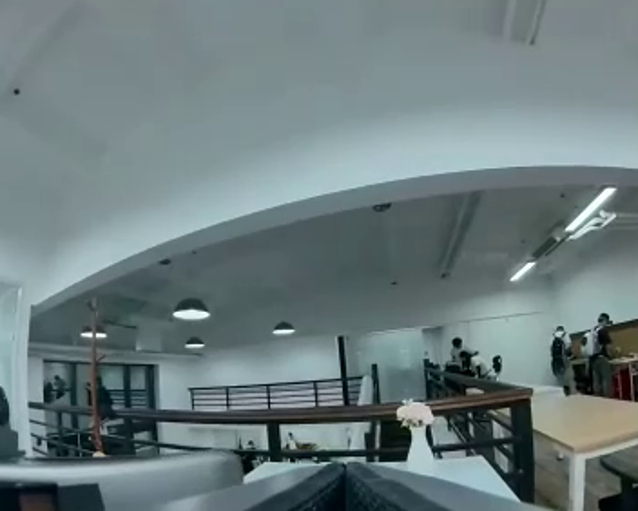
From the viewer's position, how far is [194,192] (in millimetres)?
1967

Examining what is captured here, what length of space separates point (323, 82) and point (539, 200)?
11.773 feet

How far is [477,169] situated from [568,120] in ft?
2.651

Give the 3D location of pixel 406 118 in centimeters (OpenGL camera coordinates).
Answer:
(51.5, 86.3, -164.6)

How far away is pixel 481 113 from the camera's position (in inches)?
59.82

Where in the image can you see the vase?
(415, 433)

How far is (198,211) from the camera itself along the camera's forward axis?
1882mm

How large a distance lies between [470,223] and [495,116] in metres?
3.019

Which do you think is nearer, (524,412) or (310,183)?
(524,412)

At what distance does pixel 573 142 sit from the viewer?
1267mm

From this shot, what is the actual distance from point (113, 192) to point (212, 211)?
1.458 metres

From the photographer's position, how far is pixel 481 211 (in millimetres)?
3940

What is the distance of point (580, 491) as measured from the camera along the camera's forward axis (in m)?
0.557

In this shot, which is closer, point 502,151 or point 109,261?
point 502,151

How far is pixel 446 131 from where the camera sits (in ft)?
5.008

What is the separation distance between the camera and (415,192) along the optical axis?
5.193 feet

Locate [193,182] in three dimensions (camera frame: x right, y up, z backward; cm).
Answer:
(-92.2, 56.7, -202.1)

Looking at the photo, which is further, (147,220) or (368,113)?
(147,220)
